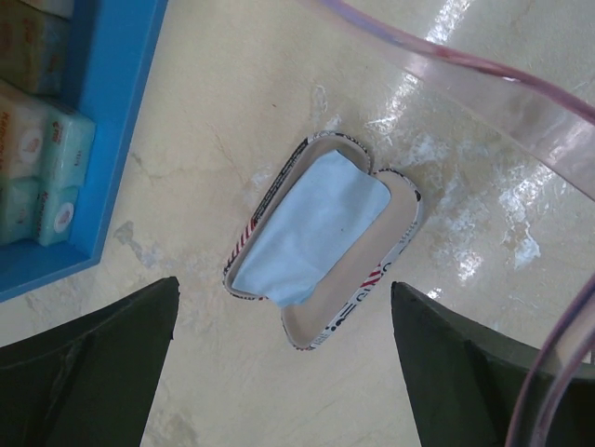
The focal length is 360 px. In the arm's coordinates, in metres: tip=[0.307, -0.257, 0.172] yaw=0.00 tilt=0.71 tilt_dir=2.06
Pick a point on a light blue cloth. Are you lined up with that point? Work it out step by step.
Light blue cloth: pixel (336, 200)
Going straight down, the gripper lands at: (359, 218)
Gap right in the image ≈ -0.016 m
Gap up in the image ≈ 0.014 m
Image right, in the arm's axes = (cos(yaw), sin(yaw)) = (cos(0.00), sin(0.00)) = (1.000, 0.000)
Image up, in the arm's axes = (-sin(yaw), cos(yaw)) = (0.000, 1.000)
Move = gap right × image right + gap up × image up = -0.016 × (1.000, 0.000) + 0.014 × (0.000, 1.000) = (-0.016, 0.014) m
New position = tip + move = (0.307, -0.257) + (-0.016, 0.014) = (0.291, -0.243) m
Distance to move = √((-0.016)² + 0.014²) = 0.021 m
Lined up (within 0.02 m)? 0.021 ≥ 0.02, so no
